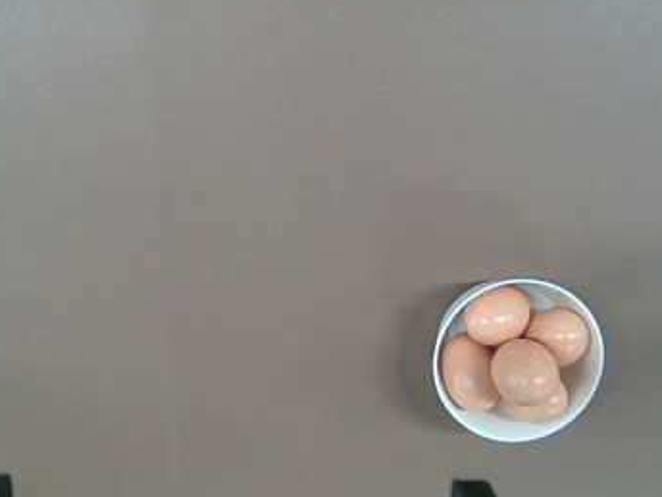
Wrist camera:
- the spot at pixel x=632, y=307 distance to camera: 0.571m
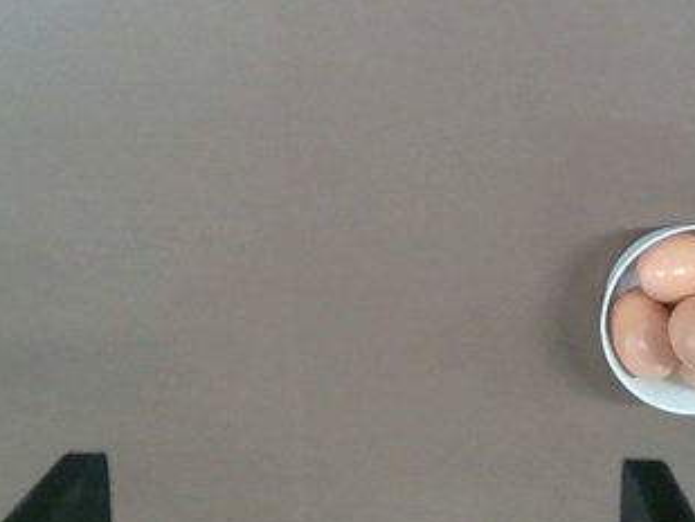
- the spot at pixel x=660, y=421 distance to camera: 0.572m
